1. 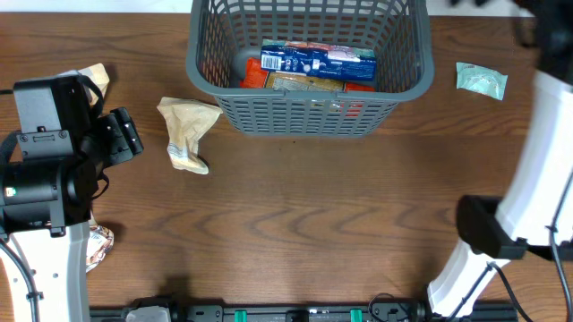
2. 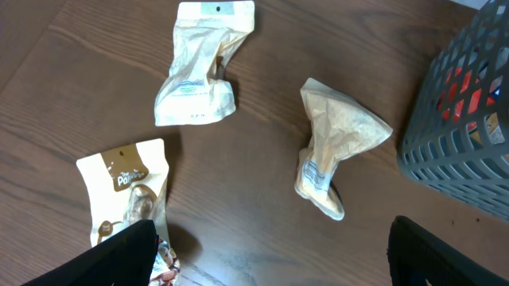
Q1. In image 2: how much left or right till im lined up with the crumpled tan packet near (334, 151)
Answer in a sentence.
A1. It comes to 4.3 inches right.

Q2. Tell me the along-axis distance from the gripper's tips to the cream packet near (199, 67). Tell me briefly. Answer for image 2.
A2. Something like 12.8 inches.

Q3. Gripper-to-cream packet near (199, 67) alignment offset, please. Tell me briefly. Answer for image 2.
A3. Approximately 3.4 inches left and 0.1 inches up.

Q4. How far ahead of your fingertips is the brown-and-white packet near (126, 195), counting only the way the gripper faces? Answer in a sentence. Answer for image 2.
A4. I'd say 9.6 inches.

